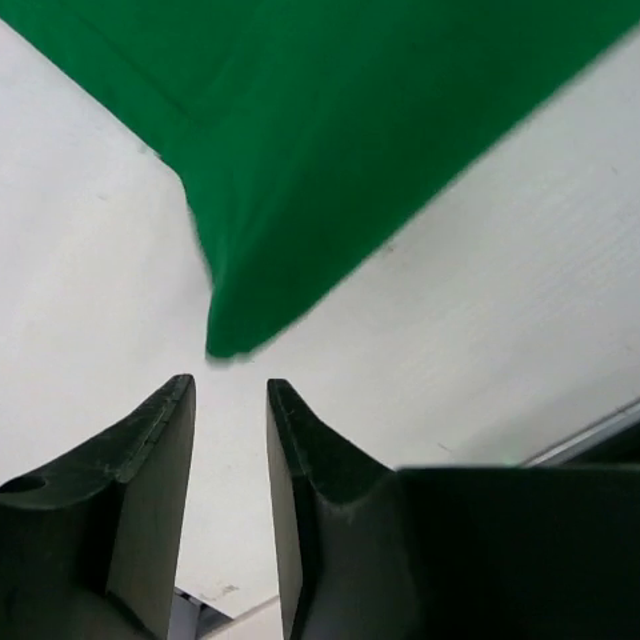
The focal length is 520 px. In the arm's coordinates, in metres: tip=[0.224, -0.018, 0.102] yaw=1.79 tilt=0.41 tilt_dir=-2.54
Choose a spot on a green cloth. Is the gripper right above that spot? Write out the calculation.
Green cloth: at (310, 120)
Spot straight below the gripper: (270, 269)
Offset right in the image ≈ 0.014 m
Offset up in the image ≈ 0.061 m
Image right, in the arm's axes = (cos(yaw), sin(yaw)) = (cos(1.79), sin(1.79)) = (-0.217, 0.976)
Image up, in the arm's axes = (-sin(yaw), cos(yaw)) = (-0.976, -0.217)
Move = offset right · image right + offset up · image up = 0.014 · (-0.217, 0.976) + 0.061 · (-0.976, -0.217) = (-0.063, 0.000) m
Goal = tip + move = (0.224, -0.018) + (-0.063, 0.000) = (0.161, -0.018) m
Length of the move = √((-0.063)² + 0.000²) = 0.063 m
Lined up (within 0.02 m)? 0.063 ≥ 0.02, so no
